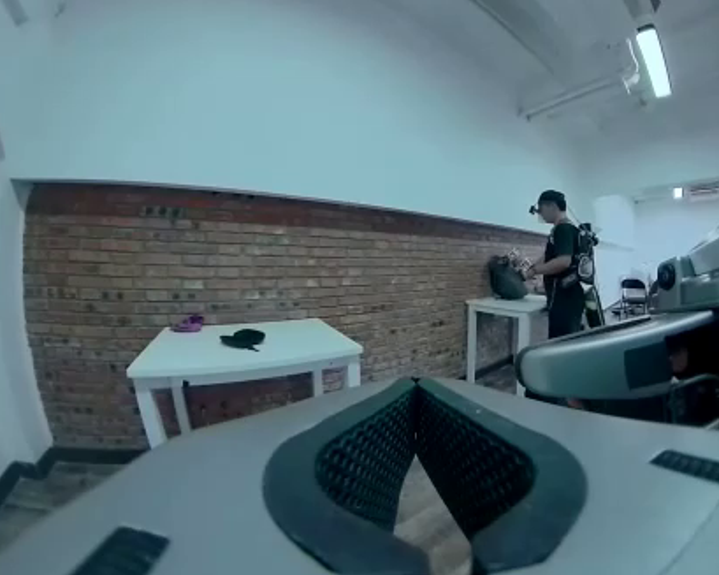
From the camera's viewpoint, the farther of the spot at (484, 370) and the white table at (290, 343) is the spot at (484, 370).
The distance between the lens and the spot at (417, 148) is 1.65 m.
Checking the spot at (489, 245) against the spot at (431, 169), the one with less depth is the spot at (431, 169).
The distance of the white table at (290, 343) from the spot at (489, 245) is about 1.86 m.
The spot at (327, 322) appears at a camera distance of 1.61 m.
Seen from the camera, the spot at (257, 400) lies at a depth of 1.48 m.
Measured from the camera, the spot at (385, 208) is 1.60 m away.
